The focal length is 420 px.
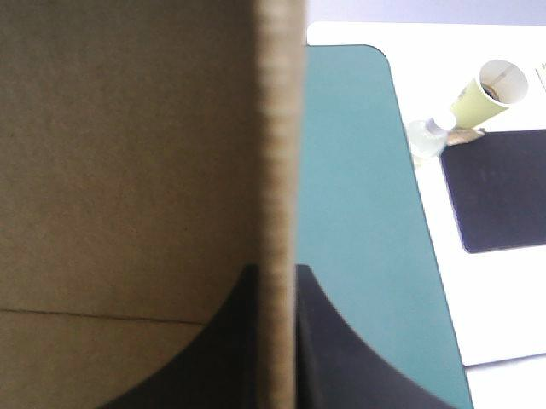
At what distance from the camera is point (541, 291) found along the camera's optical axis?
1.839 ft

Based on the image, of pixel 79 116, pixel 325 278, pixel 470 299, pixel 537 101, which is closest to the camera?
pixel 79 116

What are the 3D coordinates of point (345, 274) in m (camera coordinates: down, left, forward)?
(0.087, -0.070, 0.406)

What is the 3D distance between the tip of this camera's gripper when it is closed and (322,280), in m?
0.29

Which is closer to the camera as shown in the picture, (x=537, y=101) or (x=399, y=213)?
(x=399, y=213)

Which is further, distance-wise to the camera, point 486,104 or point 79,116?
point 486,104

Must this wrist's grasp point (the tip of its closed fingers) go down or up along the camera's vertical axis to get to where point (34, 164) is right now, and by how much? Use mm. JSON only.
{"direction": "up", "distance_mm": 40}

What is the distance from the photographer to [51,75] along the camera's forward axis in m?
0.15

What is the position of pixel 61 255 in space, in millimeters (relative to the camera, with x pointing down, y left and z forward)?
(28, 84, 170)

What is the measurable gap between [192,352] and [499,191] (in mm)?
618

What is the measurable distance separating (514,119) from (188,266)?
0.63 metres

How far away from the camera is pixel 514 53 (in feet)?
2.20

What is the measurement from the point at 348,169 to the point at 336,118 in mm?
62

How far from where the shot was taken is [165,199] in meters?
0.16

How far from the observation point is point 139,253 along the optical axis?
16.8cm

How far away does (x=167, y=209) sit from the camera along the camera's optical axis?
16.2cm

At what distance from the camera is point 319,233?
1.367 ft

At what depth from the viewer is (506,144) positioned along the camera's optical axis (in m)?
0.62

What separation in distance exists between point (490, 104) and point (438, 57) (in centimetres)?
13.6

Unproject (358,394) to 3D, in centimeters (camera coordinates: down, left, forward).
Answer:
(3.1, -1.3, 6.3)

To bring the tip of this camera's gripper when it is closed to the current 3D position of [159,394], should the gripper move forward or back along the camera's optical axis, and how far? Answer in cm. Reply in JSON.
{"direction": "back", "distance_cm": 6.1}

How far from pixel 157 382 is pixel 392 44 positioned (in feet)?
2.15

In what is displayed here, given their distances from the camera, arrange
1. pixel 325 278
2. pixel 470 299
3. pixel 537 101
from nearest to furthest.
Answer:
pixel 325 278 → pixel 470 299 → pixel 537 101

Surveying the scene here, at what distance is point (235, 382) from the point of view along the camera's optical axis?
0.216 feet

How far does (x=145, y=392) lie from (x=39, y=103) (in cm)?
12.7

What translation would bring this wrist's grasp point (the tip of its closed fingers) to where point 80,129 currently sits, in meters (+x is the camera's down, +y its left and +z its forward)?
(-0.052, 0.071, 0.032)

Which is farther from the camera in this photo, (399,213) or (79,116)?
(399,213)
